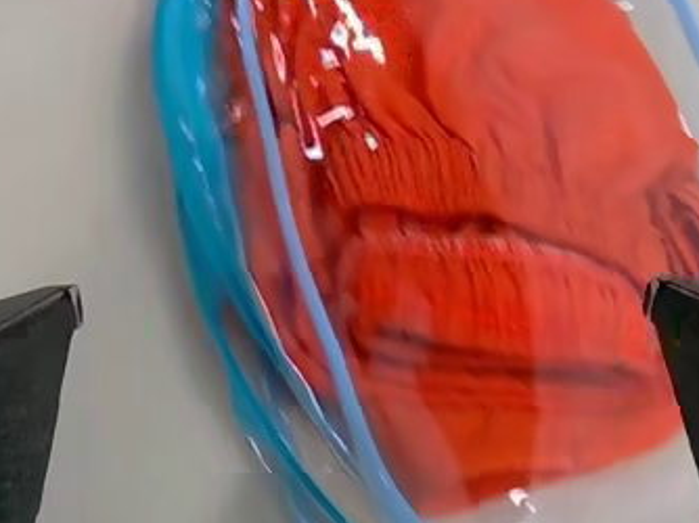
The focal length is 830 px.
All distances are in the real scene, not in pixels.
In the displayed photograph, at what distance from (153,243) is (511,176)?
0.091 m

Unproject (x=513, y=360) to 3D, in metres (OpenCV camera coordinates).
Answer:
(0.036, 0.022, 0.182)

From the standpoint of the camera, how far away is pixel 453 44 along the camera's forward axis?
0.224 m

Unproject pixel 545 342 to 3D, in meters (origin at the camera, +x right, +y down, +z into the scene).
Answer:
(0.043, 0.018, 0.185)

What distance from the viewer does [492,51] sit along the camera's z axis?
229 millimetres

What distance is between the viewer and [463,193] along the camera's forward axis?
19.5 cm

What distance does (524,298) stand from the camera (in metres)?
0.187

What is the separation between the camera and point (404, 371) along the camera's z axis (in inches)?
6.90

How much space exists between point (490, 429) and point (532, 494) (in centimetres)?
2.8

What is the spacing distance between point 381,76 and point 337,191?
0.125 feet

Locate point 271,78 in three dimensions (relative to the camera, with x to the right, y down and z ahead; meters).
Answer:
(-0.019, -0.044, 0.198)

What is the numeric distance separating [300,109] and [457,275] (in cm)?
5.4

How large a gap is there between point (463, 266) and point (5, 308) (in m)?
0.113

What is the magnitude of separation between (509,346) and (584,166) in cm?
6.5

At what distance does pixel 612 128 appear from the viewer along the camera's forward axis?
0.759ft

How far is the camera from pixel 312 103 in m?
0.198

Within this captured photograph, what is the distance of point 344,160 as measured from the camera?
0.628 ft

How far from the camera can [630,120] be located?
0.236m
